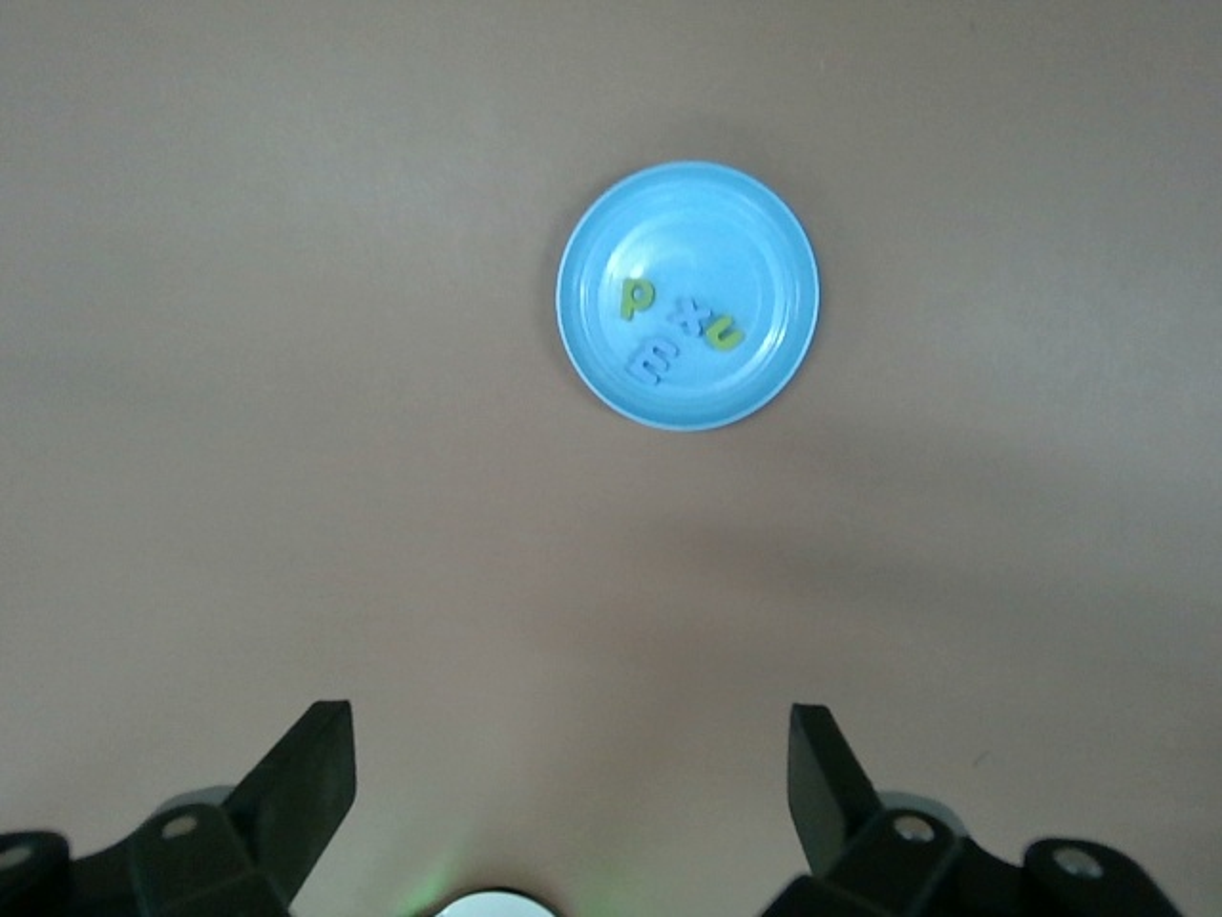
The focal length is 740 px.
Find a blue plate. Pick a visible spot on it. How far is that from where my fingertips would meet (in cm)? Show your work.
Where the fingertips would meet: pixel (570, 746), depth ≈ 16.4 cm
Blue plate: pixel (690, 276), depth ≈ 57.6 cm
Ahead = object depth − fingertip depth = 57.6 − 16.4 = 41.2 cm
Right of the fingertips ≈ 6.7 cm
Down from the fingertips ≈ -21.0 cm
Total distance = √(ahead² + right² + down²) = √(41.2² + 6.7² + (-21.0)²) = 46.7 cm
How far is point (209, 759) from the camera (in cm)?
69.6
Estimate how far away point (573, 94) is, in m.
0.559
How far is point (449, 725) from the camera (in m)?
0.678
